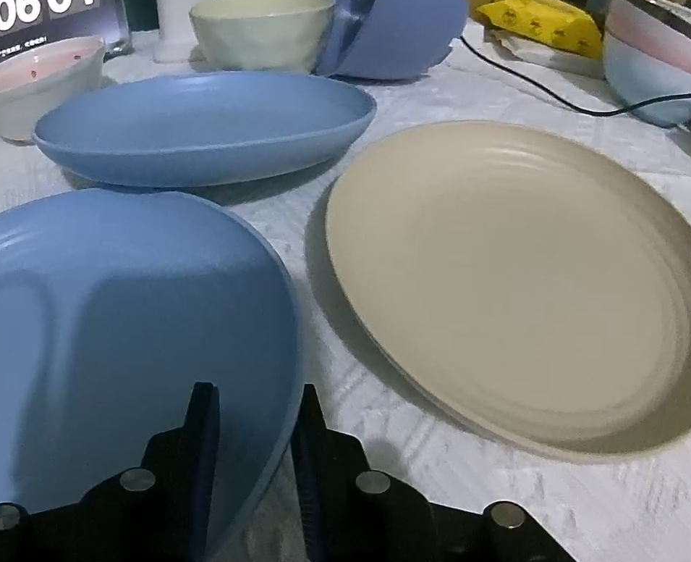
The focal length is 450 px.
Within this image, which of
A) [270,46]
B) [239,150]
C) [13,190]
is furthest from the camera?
[270,46]

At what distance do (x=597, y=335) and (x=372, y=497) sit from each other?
0.14 m

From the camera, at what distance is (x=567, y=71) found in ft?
1.34

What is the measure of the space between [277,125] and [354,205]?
11.8 centimetres

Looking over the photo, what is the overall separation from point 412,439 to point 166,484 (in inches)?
3.33

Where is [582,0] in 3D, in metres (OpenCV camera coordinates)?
(0.503, -0.533, 0.663)

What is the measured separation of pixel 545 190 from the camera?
0.748 ft

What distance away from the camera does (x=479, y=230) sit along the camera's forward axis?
8.24 inches

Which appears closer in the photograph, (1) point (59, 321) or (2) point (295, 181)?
(1) point (59, 321)

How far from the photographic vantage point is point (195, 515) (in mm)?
68

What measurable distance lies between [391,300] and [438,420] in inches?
2.00

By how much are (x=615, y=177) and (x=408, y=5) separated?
6.52 inches

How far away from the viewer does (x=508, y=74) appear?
14.91 inches

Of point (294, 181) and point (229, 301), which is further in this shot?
point (294, 181)

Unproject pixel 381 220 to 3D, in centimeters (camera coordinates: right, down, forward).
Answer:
(1.6, -2.6, 19.4)

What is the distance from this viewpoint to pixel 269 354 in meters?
0.13

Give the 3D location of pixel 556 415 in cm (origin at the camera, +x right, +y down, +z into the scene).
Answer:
(7.7, 4.7, 14.2)

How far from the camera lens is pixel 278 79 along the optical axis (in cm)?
29.0

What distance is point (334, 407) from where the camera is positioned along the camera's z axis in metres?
0.14

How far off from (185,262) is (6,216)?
0.10 metres

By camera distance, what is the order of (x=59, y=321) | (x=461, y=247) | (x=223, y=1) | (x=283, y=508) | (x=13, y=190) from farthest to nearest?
1. (x=223, y=1)
2. (x=13, y=190)
3. (x=461, y=247)
4. (x=59, y=321)
5. (x=283, y=508)

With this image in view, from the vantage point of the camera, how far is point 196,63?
38.1cm

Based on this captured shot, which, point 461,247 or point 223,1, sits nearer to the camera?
point 461,247
